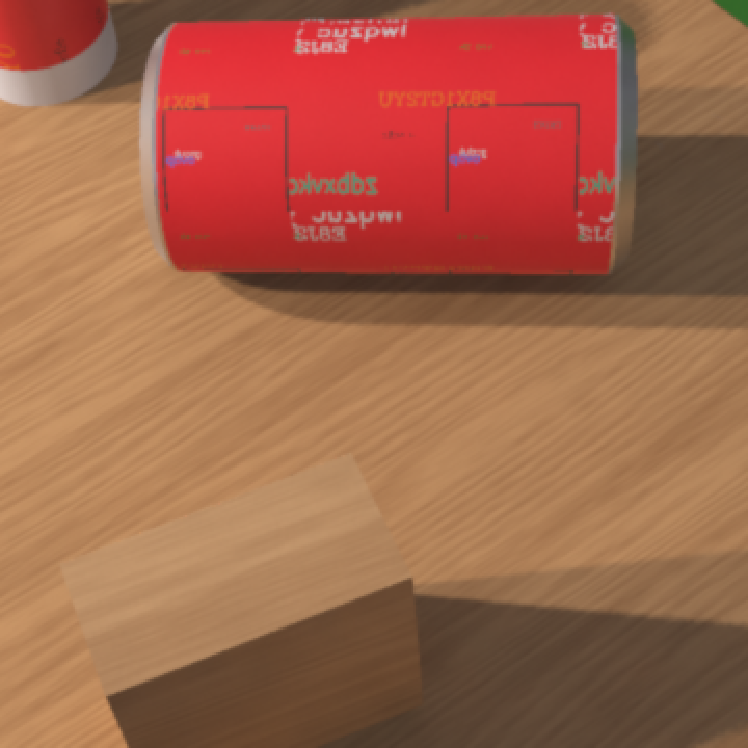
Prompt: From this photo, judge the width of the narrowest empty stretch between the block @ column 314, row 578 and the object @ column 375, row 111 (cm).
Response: Around 8.0 cm.

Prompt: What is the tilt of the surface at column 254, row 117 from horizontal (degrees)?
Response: Around 29 deg.

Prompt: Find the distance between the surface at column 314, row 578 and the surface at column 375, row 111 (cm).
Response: Around 12.8 cm.

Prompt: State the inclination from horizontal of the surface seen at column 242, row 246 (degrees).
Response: Around 87 deg.

